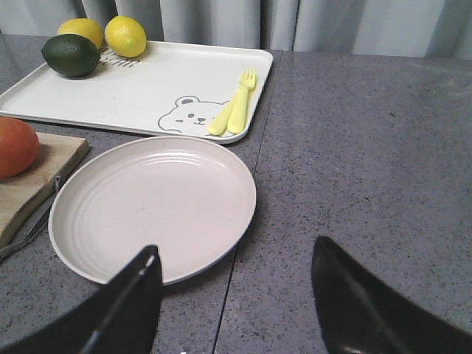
<question>how much further does the gripper need to advance to be level with the wooden cutting board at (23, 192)
A rough figure will do.</question>
<answer>25 cm</answer>
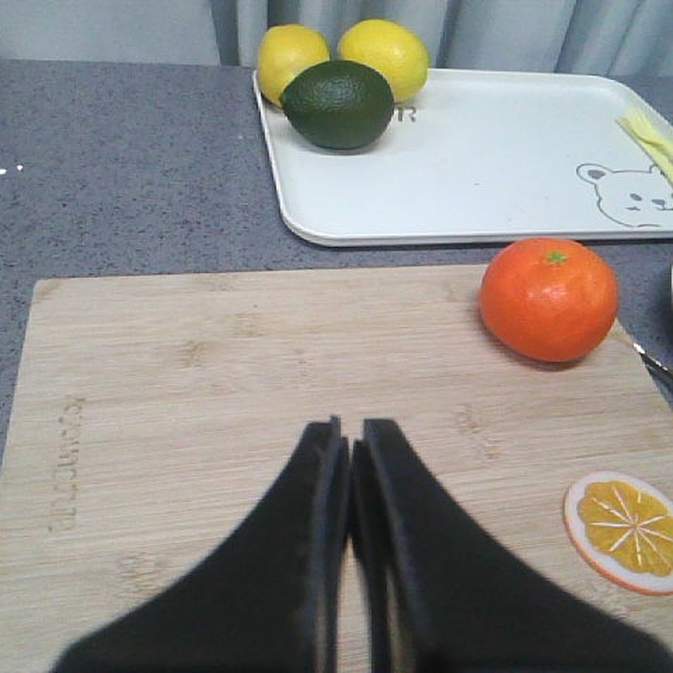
<question>how much further does the gripper need to advance to be level with the wooden cutting board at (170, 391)
A rough figure will do.</question>
<answer>19 cm</answer>
